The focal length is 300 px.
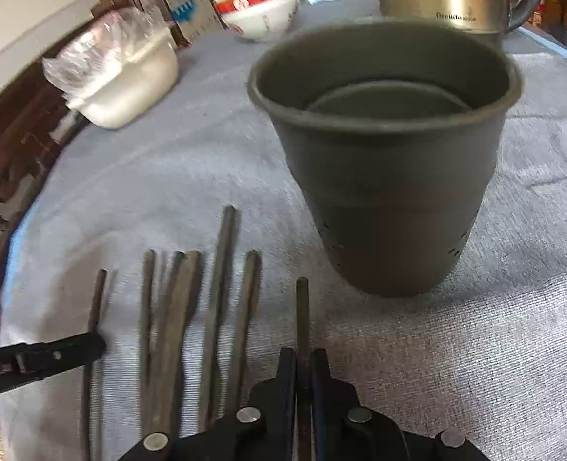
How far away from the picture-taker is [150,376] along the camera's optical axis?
5.73 inches

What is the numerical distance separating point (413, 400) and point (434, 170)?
9.8 centimetres

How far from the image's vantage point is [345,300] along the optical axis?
14.0cm

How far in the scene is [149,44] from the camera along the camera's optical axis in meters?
0.31

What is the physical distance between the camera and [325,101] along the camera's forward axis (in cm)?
11.0

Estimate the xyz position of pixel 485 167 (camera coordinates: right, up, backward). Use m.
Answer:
(0.054, 0.019, -0.067)

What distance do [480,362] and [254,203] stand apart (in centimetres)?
15.8

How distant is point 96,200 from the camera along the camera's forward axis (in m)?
0.28

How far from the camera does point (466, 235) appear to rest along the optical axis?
9.9 cm

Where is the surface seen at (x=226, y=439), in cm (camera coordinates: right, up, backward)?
(-1.5, -5.2, -6.1)

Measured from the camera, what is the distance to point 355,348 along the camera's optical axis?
125mm

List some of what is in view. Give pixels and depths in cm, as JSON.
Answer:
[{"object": "grey holder cup", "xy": [384, 153], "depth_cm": 6.1}, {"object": "desk", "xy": [538, 348], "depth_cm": 9.3}, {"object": "loose chopsticks", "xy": [212, 328], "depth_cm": 15.1}]

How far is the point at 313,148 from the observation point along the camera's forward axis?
70mm

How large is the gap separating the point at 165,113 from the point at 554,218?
0.40 meters

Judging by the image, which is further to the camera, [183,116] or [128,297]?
[183,116]

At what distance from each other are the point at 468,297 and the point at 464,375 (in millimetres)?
37

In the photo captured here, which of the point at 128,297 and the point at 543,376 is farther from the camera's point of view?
the point at 128,297
